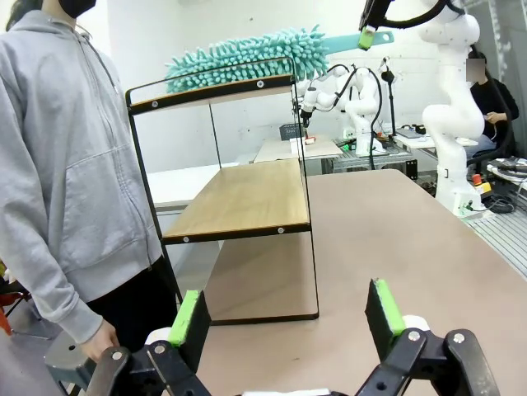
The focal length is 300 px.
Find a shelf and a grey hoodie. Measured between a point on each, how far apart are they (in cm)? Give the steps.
Shelf: pixel (238, 198), depth: about 49.6 cm
Grey hoodie: pixel (66, 165), depth: about 45.7 cm
Offset in the image plane: about 32.1 cm
Depth offset = 49.6 - 45.7 = 3.9 cm
Straight-line distance = sqrt(offset in the image plane^2 + depth offset^2) = sqrt(32.1^2 + 3.9^2) = 32.3 cm
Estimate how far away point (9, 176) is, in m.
0.34
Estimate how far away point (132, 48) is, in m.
2.03
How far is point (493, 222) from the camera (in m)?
0.84
